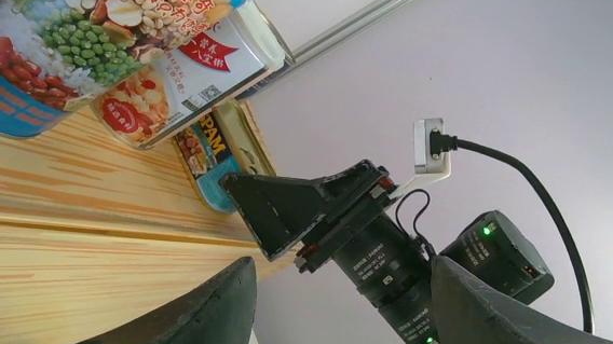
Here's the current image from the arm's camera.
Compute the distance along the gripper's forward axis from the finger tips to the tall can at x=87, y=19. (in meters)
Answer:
0.092 m
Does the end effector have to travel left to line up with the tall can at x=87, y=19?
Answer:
yes
